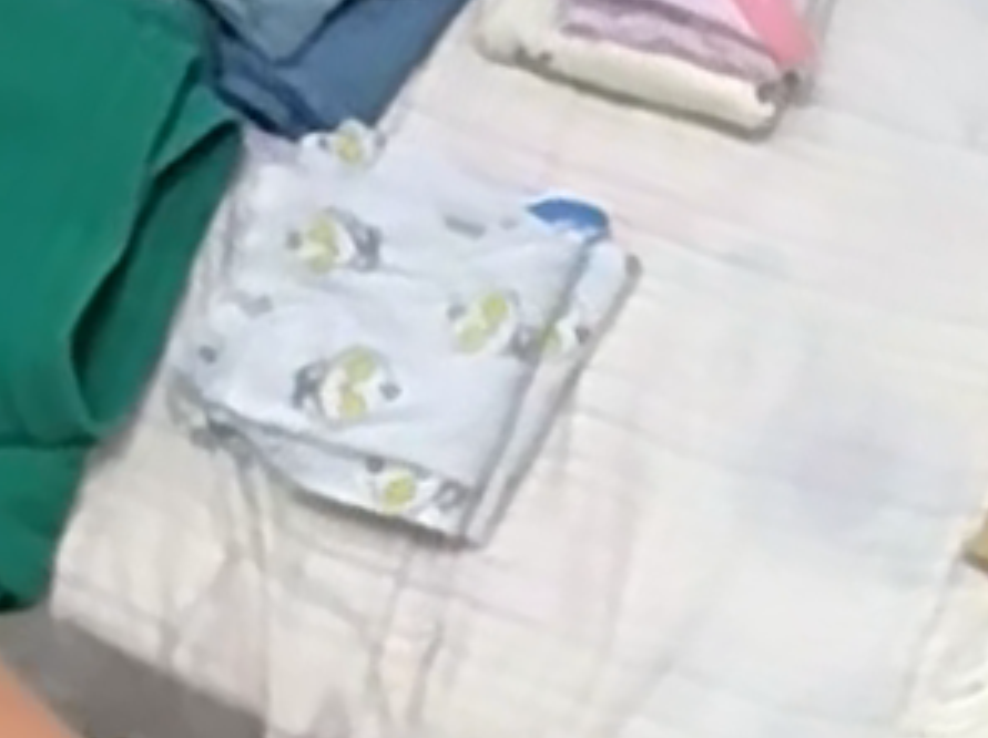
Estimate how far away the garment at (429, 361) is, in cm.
104.6
